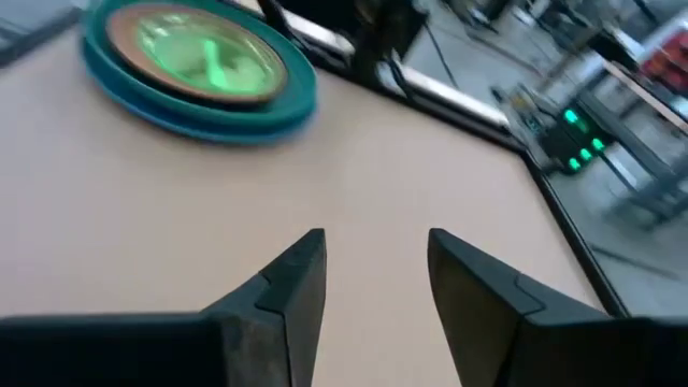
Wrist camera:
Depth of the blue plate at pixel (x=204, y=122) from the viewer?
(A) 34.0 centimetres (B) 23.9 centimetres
(A)
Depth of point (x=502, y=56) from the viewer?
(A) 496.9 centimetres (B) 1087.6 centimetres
(A)
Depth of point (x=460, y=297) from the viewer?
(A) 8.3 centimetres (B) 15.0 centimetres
(A)
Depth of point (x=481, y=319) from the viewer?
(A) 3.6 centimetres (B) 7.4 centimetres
(B)
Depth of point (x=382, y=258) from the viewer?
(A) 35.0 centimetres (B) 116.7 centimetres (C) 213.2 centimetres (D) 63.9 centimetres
(A)
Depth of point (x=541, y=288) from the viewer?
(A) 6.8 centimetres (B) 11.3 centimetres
(A)
